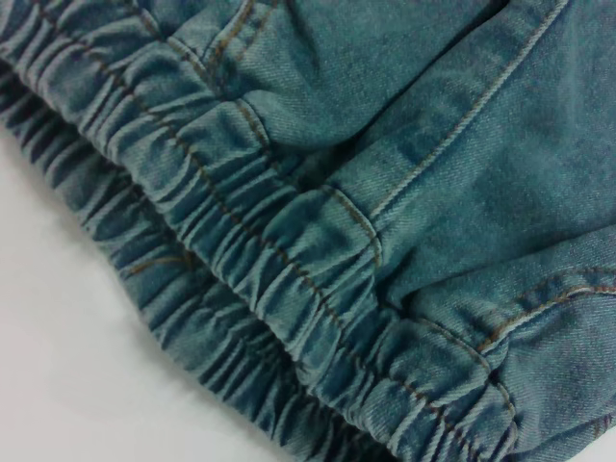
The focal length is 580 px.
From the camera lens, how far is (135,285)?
0.185 meters

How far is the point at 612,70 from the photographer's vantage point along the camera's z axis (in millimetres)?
253

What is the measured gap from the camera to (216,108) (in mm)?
187

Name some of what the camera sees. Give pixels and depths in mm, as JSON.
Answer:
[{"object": "waistband", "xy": [240, 278], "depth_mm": 184}]

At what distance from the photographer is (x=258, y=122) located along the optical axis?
19.1cm

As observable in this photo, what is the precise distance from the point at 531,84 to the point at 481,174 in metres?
0.041

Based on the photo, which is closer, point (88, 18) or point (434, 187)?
point (88, 18)

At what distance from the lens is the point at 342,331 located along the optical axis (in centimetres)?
19.4

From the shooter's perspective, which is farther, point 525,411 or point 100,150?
point 525,411

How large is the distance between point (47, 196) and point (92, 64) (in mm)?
43

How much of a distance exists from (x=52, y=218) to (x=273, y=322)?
0.076 m

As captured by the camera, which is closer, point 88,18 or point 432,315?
point 88,18

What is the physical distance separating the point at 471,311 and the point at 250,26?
126mm

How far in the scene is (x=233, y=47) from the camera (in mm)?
196

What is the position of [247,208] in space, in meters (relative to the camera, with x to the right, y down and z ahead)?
(-0.017, -0.008, 0.190)

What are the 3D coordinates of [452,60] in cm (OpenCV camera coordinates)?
(5.7, -6.5, 22.0)

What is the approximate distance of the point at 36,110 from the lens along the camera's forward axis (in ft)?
0.593

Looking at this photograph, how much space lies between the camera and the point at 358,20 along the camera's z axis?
0.217m
